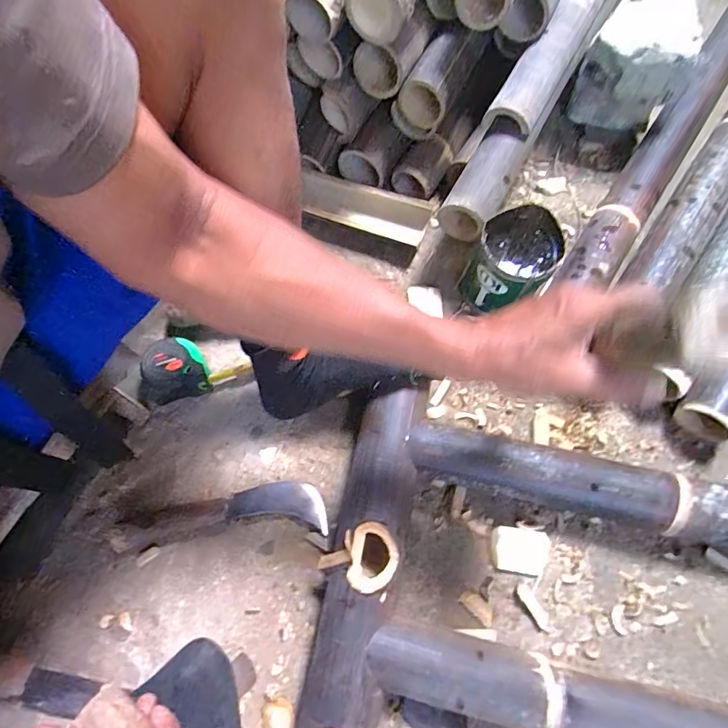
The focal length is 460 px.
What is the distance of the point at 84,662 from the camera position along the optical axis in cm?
48.0

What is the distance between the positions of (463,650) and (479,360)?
0.292 m

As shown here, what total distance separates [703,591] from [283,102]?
616 mm

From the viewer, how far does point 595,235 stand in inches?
23.86

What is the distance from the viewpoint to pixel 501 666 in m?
0.421

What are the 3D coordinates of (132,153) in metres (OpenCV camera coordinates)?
(-0.112, -0.101, 0.221)

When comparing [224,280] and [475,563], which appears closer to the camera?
[224,280]

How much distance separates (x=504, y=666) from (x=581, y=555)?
154mm

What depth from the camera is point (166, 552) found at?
1.718ft

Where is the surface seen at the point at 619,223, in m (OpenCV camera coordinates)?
(0.330, -0.181, 0.598)

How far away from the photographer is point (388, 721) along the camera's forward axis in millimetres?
453

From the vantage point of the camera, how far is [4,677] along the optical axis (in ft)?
1.519

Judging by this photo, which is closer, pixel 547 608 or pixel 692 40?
pixel 547 608

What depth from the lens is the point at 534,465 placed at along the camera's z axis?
1.589ft

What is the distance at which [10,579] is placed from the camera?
493 mm

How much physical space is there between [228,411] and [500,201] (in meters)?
0.432

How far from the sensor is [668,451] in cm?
54.5

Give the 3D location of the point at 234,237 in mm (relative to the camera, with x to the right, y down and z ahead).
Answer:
(-85, -82, 300)

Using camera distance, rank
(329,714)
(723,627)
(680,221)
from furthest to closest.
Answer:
(680,221) → (723,627) → (329,714)

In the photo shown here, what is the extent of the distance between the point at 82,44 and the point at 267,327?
0.183 meters

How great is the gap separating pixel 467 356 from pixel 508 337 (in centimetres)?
3.3

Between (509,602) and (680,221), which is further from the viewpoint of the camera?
(680,221)

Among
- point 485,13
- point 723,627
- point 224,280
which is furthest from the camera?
point 485,13
